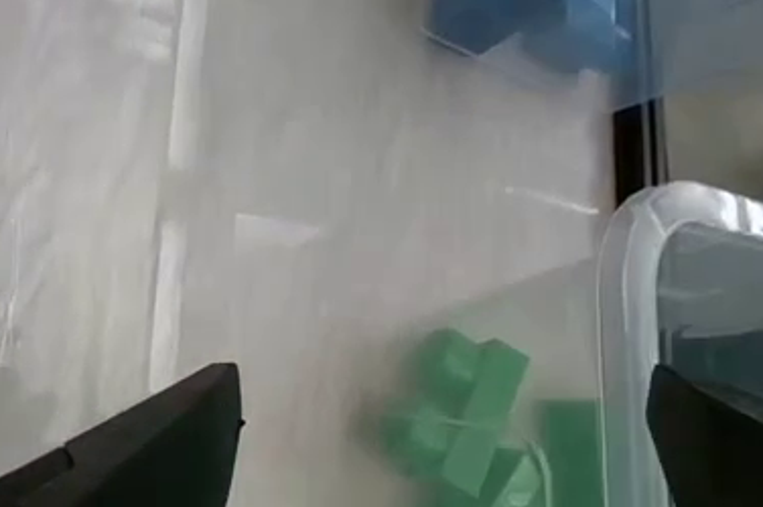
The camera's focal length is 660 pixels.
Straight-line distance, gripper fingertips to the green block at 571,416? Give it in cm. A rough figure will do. 25 cm away.
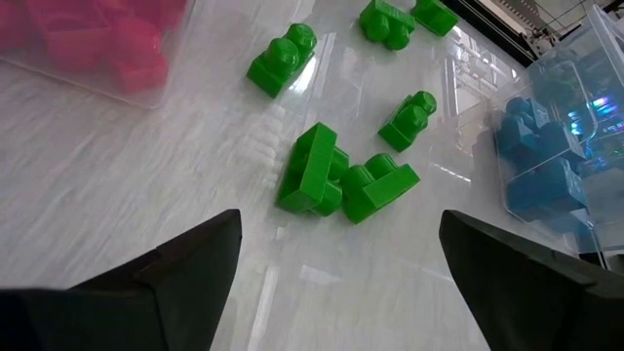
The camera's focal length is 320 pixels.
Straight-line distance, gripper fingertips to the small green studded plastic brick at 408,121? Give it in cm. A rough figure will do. 22 cm away.
